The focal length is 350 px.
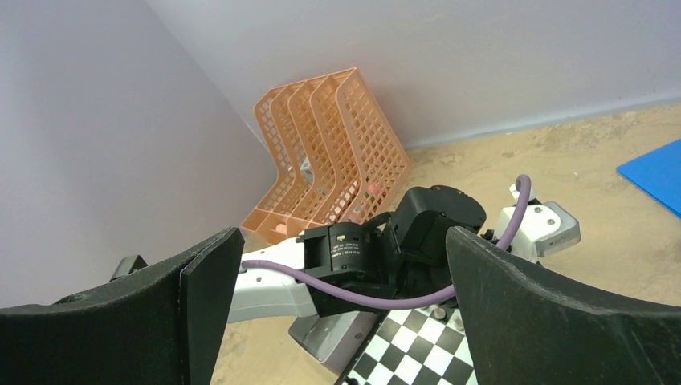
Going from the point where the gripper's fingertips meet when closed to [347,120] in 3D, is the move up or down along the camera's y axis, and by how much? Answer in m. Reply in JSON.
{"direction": "up", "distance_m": 0.166}

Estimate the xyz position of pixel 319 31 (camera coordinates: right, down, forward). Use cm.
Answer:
(-6.0, -36.0, 75.0)

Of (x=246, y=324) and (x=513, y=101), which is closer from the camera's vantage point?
(x=513, y=101)

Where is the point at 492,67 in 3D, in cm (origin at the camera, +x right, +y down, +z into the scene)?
(28.1, -25.3, 67.0)

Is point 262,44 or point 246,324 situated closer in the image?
point 246,324

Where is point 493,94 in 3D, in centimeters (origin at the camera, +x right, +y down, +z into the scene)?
(30.0, -21.4, 71.3)

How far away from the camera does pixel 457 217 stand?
0.945 feet

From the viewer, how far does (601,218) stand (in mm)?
510

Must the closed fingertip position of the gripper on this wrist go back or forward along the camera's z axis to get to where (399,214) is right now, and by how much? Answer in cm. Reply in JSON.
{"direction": "forward", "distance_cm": 16.8}

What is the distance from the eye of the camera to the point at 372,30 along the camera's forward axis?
2.304 ft

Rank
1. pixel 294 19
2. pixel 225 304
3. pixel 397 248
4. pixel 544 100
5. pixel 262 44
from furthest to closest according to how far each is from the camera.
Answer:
pixel 262 44 → pixel 294 19 → pixel 544 100 → pixel 397 248 → pixel 225 304

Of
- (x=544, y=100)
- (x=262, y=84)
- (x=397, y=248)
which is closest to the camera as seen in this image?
(x=397, y=248)

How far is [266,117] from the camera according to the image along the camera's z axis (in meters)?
0.903

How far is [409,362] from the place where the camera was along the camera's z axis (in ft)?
1.627

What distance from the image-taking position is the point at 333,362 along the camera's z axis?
0.539 meters

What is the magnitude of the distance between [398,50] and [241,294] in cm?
59.7

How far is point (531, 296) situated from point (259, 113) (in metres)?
0.887

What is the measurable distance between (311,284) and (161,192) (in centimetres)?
73.1

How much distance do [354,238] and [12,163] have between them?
73.4 centimetres

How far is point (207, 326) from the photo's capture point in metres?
0.112

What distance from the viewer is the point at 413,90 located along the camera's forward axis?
77.7cm

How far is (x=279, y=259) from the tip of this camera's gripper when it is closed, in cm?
19.1

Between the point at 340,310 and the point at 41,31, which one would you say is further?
the point at 41,31

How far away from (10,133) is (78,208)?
0.178 meters

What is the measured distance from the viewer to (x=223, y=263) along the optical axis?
127 mm

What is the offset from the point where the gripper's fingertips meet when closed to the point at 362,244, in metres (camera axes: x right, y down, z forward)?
(0.016, 0.028, 0.177)

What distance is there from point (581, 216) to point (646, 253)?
9.8 centimetres
